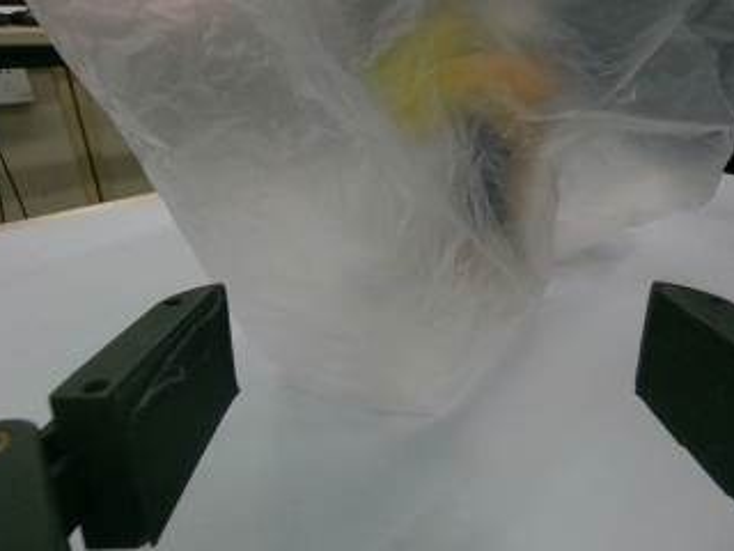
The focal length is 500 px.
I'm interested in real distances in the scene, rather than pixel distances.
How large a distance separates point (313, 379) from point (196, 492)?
64mm

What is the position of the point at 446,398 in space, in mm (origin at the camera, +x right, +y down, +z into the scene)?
(38, 59, 239)

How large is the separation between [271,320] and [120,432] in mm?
128

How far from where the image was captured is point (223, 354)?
0.10 meters

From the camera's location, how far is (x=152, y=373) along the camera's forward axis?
7.3 cm

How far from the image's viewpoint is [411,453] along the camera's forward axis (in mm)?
217

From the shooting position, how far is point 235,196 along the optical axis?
0.497 ft

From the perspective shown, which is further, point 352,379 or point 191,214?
point 352,379

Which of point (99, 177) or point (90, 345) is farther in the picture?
point (99, 177)

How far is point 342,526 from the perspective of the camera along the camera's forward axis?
7.36 inches

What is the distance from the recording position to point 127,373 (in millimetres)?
69

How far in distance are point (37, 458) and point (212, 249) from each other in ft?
0.37

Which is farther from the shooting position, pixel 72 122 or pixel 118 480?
pixel 72 122

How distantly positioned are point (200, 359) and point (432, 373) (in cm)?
15.4

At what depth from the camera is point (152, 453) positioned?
0.07 m

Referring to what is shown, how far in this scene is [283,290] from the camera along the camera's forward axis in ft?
0.59

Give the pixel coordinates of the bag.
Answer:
(381, 230)

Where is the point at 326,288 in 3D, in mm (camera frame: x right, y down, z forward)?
(-14, 5, 181)
